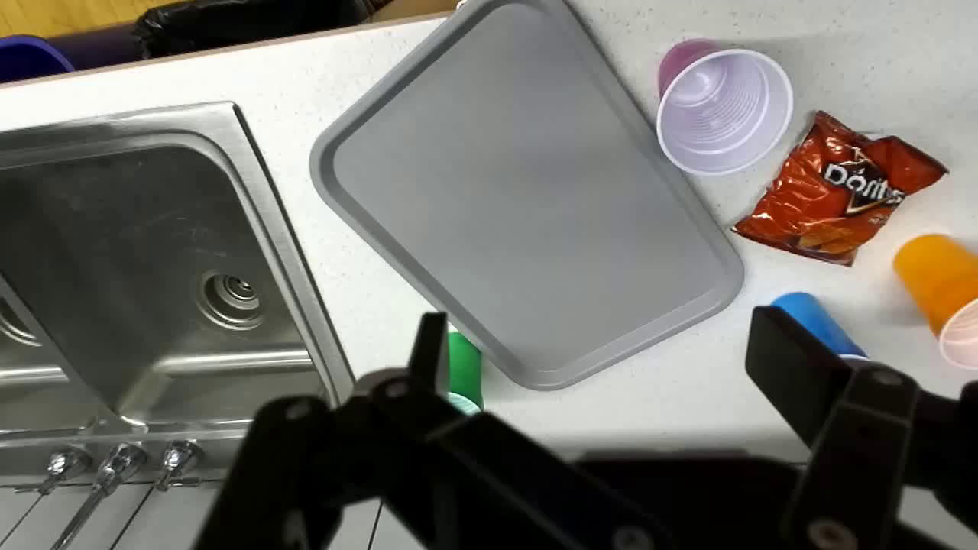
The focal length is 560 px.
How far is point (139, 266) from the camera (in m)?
0.804
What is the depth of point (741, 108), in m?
0.454
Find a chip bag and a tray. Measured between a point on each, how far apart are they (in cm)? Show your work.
Chip bag: at (844, 192), depth ≈ 49.6 cm
Tray: at (527, 192), depth ≈ 57.0 cm
Difference across the image ≈ 27.7 cm
Depth difference = 57.0 − 49.6 = 7.4 cm
Straight-line distance = √(difference across the image² + depth difference²) = √(27.7² + 7.4²) = 28.7 cm
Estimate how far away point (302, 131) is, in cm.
55.6
